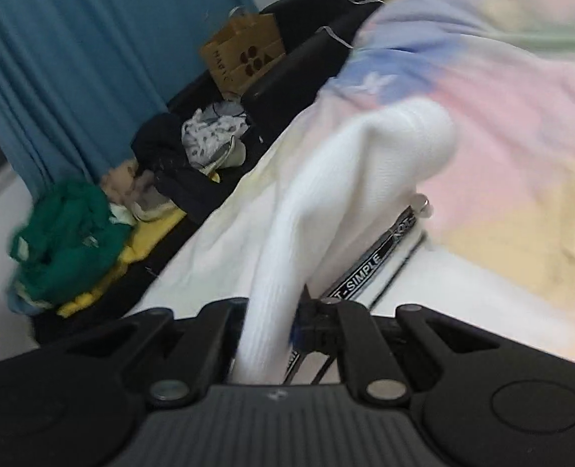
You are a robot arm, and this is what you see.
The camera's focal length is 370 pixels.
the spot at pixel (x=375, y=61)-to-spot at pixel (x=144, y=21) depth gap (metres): 0.743
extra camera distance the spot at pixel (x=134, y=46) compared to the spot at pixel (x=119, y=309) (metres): 0.445
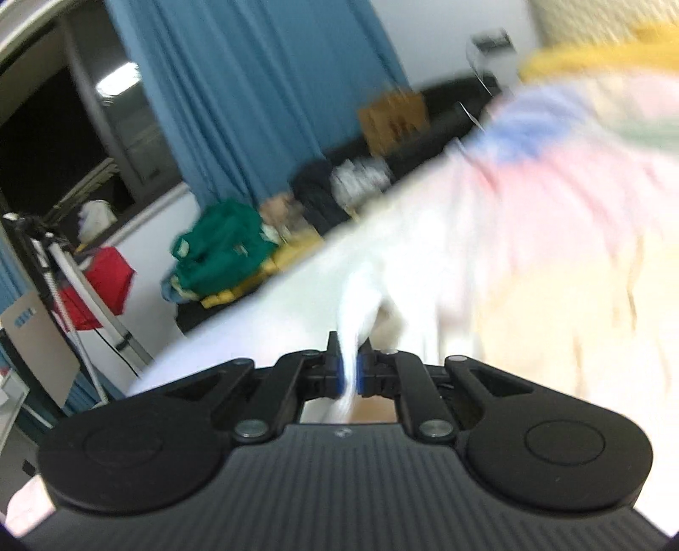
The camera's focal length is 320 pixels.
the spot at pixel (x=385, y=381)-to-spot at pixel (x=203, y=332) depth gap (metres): 0.333
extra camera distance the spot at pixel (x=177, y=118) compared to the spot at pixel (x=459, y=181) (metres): 0.665
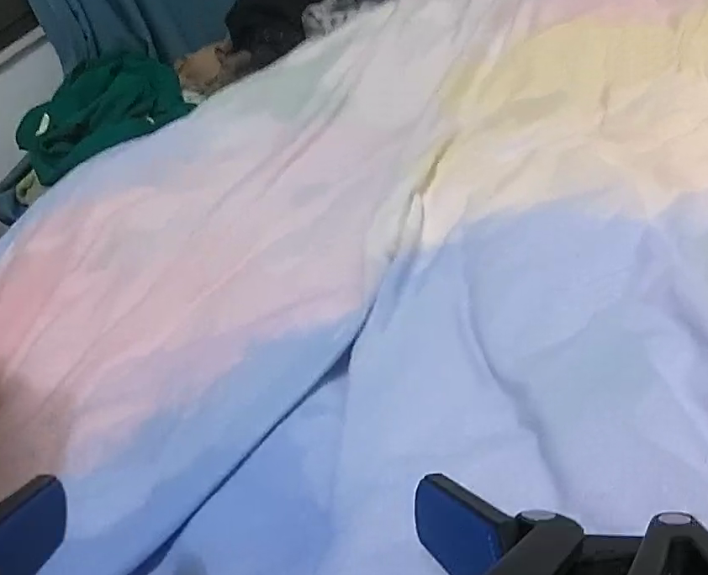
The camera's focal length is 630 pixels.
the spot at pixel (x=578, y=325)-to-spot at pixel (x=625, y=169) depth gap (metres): 0.081
